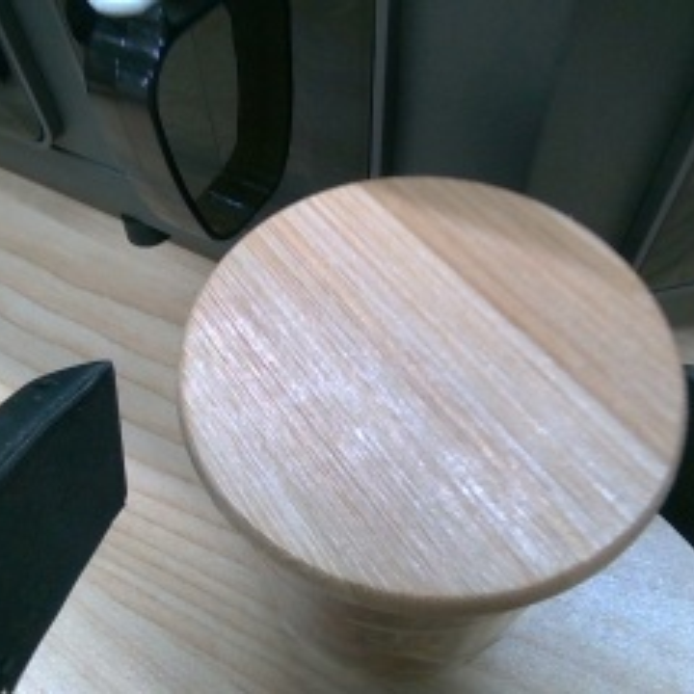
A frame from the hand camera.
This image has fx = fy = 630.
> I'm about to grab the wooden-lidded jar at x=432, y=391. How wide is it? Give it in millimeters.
about 62 mm
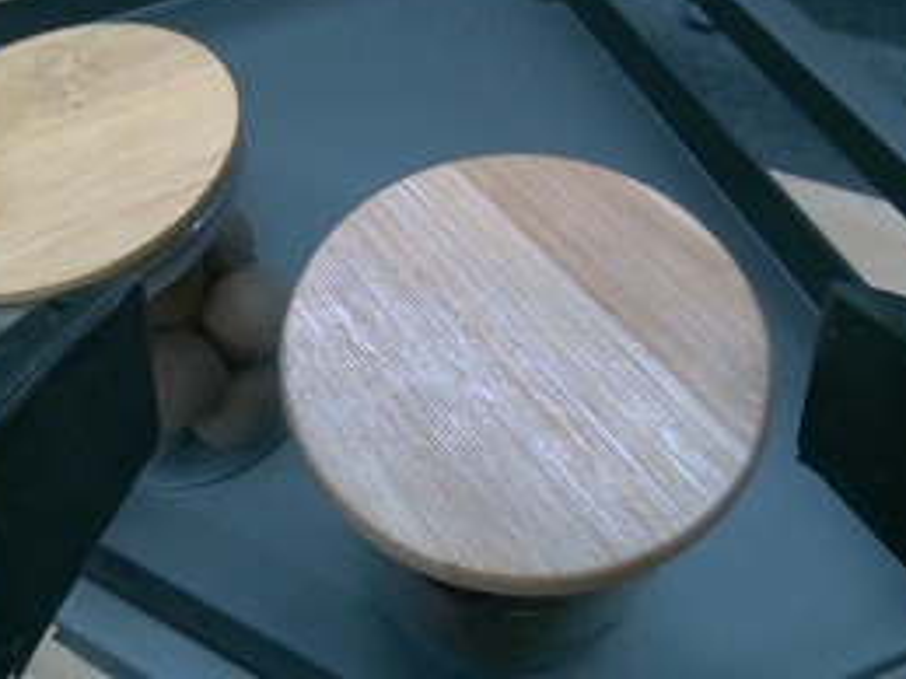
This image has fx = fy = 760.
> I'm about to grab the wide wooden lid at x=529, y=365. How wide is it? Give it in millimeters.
about 64 mm
